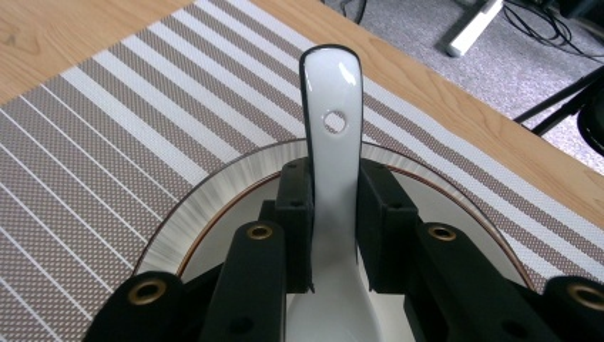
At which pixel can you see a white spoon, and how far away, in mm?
(329, 143), 87 mm

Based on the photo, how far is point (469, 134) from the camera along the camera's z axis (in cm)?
22.9

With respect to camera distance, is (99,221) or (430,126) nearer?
(99,221)

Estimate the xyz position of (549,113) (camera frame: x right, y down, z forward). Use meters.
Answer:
(0.892, -0.207, 1.107)

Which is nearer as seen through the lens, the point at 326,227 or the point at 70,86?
the point at 326,227

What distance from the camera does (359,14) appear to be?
128.8 centimetres

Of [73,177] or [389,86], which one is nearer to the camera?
[73,177]

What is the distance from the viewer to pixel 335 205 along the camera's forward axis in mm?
93

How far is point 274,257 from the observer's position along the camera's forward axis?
0.063 metres

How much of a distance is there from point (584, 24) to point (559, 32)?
192 mm

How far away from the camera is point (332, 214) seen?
0.094 meters

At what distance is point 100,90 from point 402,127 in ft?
0.671

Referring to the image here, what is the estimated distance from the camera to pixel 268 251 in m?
0.065

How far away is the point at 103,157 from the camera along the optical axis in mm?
177

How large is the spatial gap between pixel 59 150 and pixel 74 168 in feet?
0.053

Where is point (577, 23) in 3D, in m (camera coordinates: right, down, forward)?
(1.355, -0.722, 1.514)

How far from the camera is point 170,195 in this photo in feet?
0.566

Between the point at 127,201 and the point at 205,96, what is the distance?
0.276ft
